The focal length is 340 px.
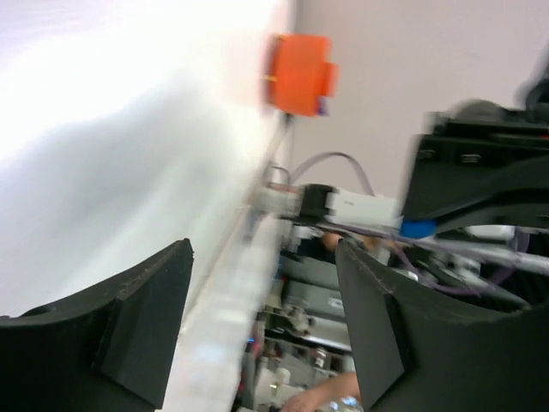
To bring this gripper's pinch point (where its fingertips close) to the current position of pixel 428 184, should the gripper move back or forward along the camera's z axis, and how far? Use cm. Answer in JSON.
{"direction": "forward", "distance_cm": 6.7}

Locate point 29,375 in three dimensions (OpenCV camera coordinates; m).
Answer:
(-0.042, 0.029, 0.056)

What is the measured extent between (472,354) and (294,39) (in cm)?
64.9

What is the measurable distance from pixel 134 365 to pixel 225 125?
384 mm

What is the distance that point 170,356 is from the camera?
0.121 metres

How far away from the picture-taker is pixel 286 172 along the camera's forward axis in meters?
1.020

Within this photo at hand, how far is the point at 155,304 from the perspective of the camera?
0.107 m

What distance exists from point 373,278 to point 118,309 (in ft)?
0.224

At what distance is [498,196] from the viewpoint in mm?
228

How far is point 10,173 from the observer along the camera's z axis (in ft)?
0.526

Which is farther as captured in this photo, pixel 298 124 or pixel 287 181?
pixel 287 181

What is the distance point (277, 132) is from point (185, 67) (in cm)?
52.0

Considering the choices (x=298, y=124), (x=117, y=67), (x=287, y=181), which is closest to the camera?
(x=117, y=67)

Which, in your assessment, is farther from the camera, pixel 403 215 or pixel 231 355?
pixel 231 355

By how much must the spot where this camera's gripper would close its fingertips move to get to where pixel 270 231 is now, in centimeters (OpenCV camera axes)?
(-1.4, 5.4, 83.0)

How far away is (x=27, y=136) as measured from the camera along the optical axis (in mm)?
165

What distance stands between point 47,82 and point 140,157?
99mm

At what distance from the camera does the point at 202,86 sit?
35.1 cm

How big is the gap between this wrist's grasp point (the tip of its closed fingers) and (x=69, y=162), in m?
0.131

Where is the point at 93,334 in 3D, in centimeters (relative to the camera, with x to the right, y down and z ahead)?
(-3.9, 2.7, 7.1)

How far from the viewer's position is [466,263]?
1027 millimetres

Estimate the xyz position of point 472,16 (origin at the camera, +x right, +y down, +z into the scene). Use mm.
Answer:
(421, -410, 720)

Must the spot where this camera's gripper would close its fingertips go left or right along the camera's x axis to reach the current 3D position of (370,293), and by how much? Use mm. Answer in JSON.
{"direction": "right", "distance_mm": 33}

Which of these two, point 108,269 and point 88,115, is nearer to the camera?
point 88,115

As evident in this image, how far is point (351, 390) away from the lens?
655mm

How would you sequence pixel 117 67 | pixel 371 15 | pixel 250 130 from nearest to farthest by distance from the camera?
pixel 117 67 → pixel 250 130 → pixel 371 15

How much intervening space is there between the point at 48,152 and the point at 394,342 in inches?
7.52
